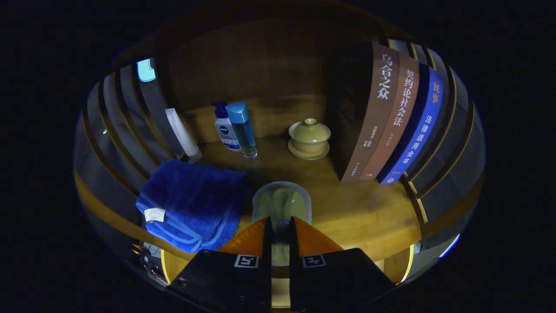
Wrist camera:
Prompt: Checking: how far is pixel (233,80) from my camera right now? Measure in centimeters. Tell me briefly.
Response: The estimated depth of pixel (233,80) from the camera is 23 cm.

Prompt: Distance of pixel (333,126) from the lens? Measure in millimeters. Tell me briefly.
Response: The depth of pixel (333,126) is 272 mm.

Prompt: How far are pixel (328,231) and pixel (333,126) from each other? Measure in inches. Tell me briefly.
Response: The vector from pixel (328,231) to pixel (333,126) has a length of 9 in.

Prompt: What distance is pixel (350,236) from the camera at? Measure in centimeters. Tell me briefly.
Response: Relative to the camera, pixel (350,236) sits at a depth of 17 cm.

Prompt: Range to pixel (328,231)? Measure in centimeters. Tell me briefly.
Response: In camera coordinates, pixel (328,231) has a depth of 18 cm.

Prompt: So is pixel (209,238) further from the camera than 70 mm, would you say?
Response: Yes

